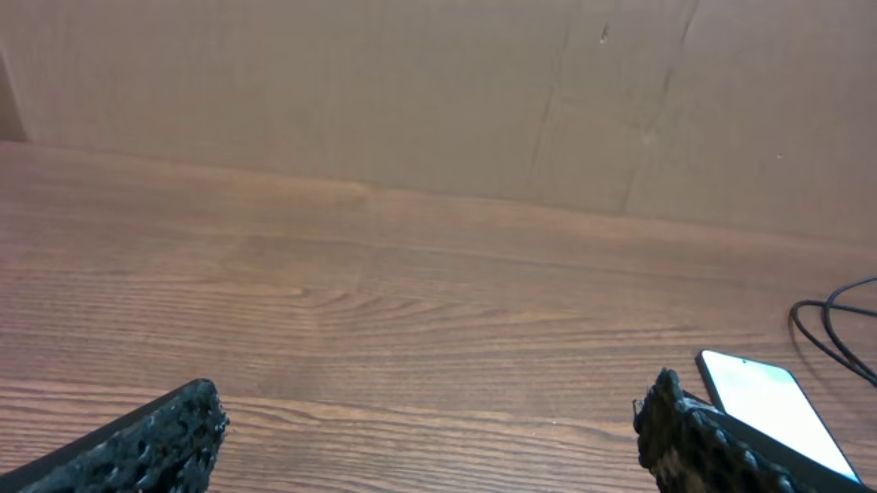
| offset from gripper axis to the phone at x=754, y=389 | right 9.9 inches and down 7.2 inches |
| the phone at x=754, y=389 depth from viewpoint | 13.8 inches |
